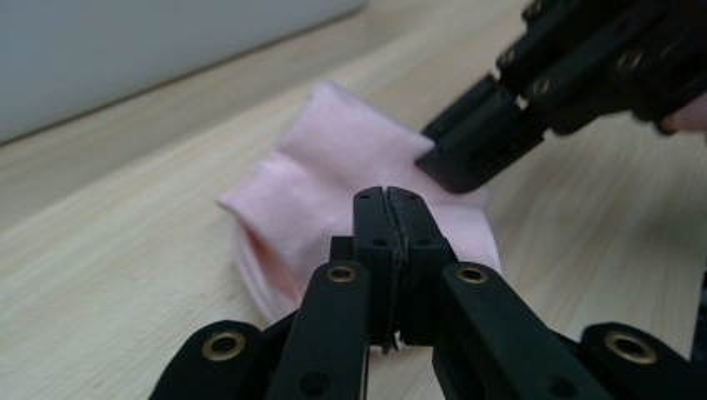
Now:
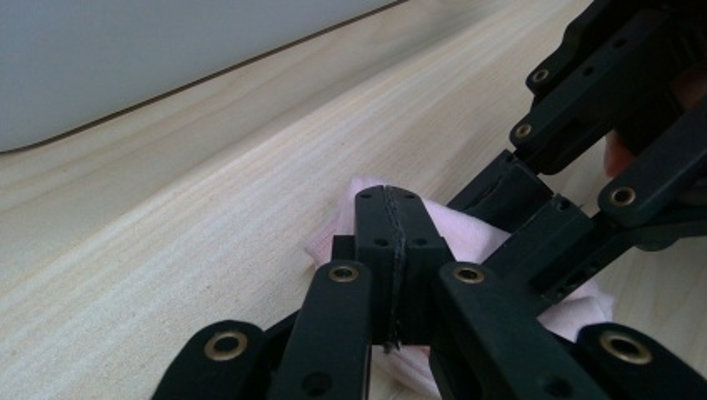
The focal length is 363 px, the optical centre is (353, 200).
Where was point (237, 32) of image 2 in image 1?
[157, 55]
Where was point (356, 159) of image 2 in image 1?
[260, 159]
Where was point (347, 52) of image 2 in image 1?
[268, 69]
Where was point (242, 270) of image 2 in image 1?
[142, 253]
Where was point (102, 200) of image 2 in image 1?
[25, 199]
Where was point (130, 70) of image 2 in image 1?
[55, 89]
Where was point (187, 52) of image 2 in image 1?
[109, 73]
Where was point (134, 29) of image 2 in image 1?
[52, 54]
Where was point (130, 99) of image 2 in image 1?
[59, 114]
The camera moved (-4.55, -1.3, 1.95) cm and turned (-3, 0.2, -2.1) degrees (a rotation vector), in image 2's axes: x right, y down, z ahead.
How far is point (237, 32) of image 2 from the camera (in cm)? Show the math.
Same point in image 1: (157, 55)
Lens distortion: small
Without the rotation = (157, 55) rotated by (3, -0.2, 2.1) degrees = (157, 25)
Disparity in x = 157 - 237 = -80 px
Pixels from centre = 157 - 353 = -196 px
Depth = (focal length * move right - pixels from centre * move ahead) / disparity = (363 * (-4.55) - (-196) * 1.95) / (-80) = (-1651.65 - (-382.2)) / (-80) = -1269.45 / (-80) = 15.9 cm
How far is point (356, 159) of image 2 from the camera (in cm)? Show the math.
Same point in image 1: (260, 159)
Lens distortion: small
Without the rotation = (260, 159) rotated by (3, -0.2, 2.1) degrees = (260, 136)
Disparity in x = 260 - 356 = -96 px
Pixels from centre = 260 - 353 = -93 px
Depth = (focal length * move right - pixels from centre * move ahead) / disparity = (363 * (-4.55) - (-93) * 1.95) / (-96) = (-1651.65 - (-181.35)) / (-96) = -1470.3 / (-96) = 15.3 cm
